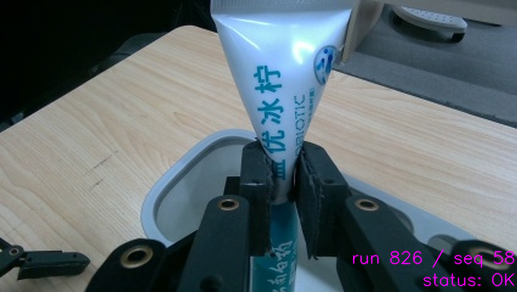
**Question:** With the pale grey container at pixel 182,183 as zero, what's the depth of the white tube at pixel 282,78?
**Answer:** Depth difference is -69 mm.

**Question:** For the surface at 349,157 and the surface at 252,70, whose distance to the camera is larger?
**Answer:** Looks like the surface at 349,157.

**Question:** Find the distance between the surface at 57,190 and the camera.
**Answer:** Its depth is about 265 mm.

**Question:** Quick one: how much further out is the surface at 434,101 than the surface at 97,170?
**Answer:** 920 mm behind.

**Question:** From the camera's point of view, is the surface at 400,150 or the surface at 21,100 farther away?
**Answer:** The surface at 21,100 is further away.

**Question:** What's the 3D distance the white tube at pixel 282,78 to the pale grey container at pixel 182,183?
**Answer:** 94 mm or so.

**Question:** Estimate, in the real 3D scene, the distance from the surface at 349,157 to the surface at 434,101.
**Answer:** Estimated: 1184 mm.

